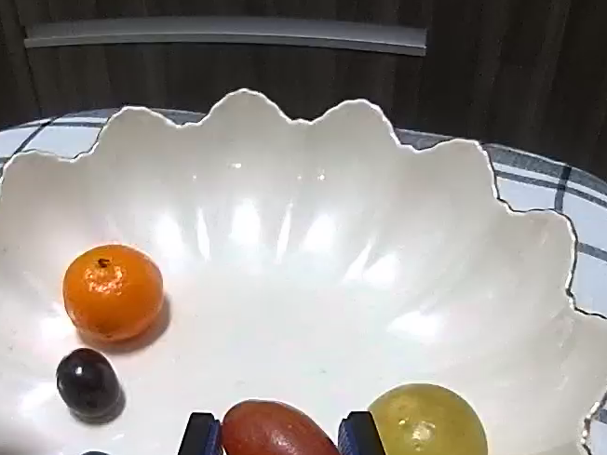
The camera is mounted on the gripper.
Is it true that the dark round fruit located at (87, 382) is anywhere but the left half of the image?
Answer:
no
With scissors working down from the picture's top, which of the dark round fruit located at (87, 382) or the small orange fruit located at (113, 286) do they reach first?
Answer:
the small orange fruit
